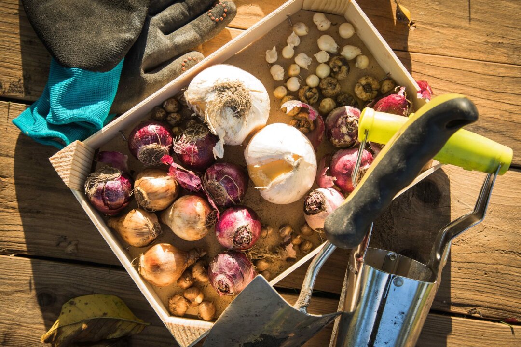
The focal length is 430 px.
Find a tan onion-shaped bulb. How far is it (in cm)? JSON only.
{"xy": [166, 263], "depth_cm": 38.8}
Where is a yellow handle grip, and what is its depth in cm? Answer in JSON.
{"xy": [452, 150], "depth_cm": 31.9}
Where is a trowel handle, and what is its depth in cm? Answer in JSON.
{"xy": [398, 166], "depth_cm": 27.2}
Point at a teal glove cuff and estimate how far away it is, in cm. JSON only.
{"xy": [71, 105], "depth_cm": 40.0}
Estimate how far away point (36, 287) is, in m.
0.43
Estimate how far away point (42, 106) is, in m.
0.41
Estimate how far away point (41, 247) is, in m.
0.44
